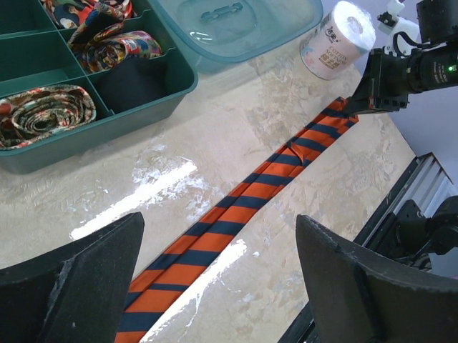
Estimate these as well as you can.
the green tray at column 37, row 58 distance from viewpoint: 32 cm.
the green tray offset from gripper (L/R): 22 cm to the left.
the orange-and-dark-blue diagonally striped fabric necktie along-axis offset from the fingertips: 7 cm.
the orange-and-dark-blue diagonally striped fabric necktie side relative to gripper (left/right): Left.
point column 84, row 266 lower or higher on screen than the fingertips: Lower.
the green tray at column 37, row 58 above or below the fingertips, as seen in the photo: Above.
